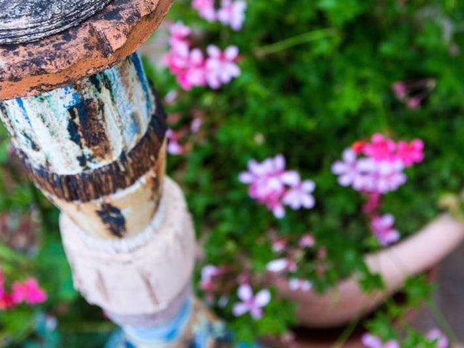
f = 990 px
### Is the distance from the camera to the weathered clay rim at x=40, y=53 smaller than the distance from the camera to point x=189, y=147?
Yes

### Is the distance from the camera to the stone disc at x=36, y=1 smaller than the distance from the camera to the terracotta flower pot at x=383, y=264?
Yes

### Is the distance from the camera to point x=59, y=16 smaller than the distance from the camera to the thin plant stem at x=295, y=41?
Yes

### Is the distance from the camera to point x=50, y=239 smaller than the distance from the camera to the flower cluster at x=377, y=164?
No

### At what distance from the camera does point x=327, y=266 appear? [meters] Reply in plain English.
From where the picture was taken, point x=327, y=266 is about 0.856m away.

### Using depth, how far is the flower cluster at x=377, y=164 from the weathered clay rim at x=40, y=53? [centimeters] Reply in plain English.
The direct distance between the flower cluster at x=377, y=164 and the weathered clay rim at x=40, y=53 works out to 39.4cm.

